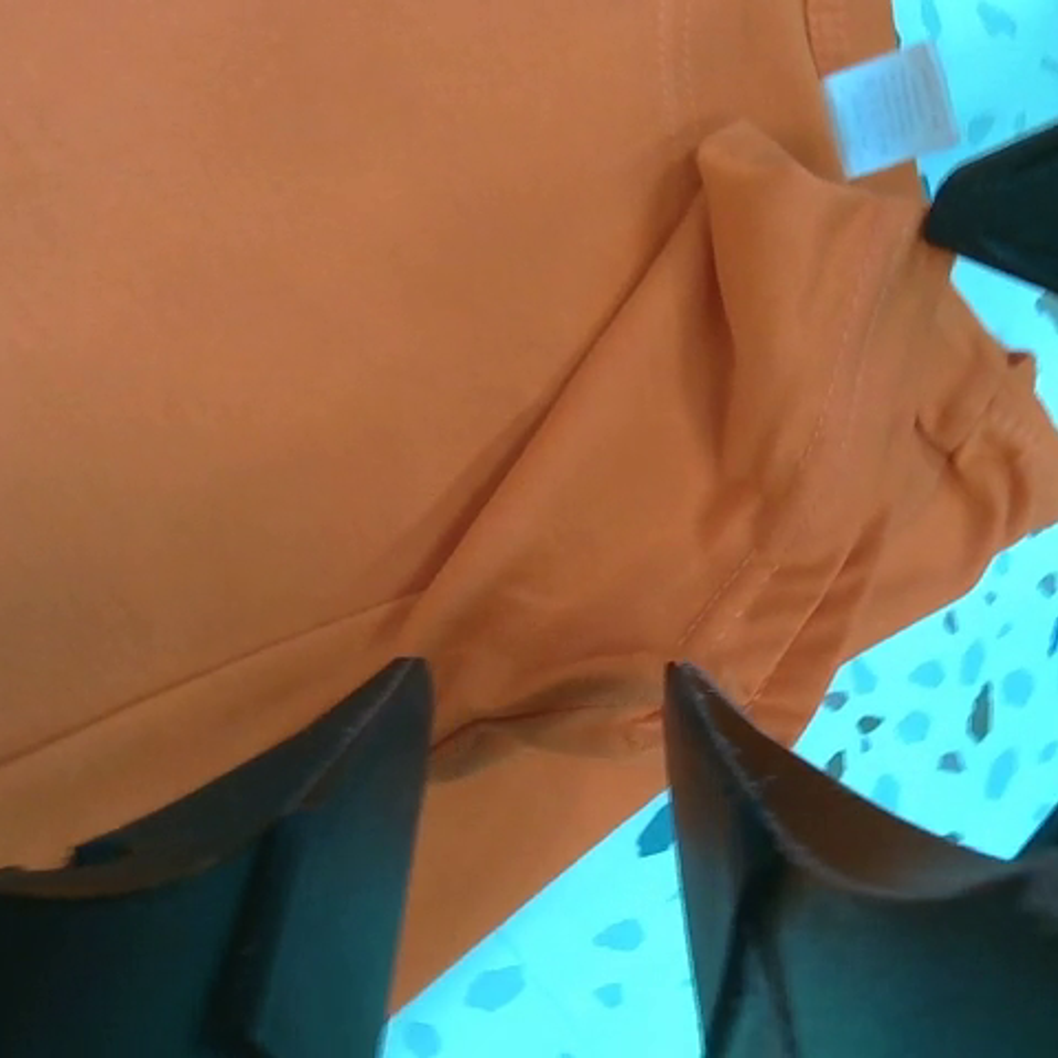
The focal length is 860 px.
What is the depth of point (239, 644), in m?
0.165
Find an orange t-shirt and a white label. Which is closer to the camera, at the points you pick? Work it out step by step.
Orange t-shirt: pixel (325, 340), depth ≈ 16.5 cm
White label: pixel (893, 115), depth ≈ 21.4 cm
Compare the depths: 16.5 < 21.4
Closer to the camera: orange t-shirt
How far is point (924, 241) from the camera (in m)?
0.169
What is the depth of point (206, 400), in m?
0.156
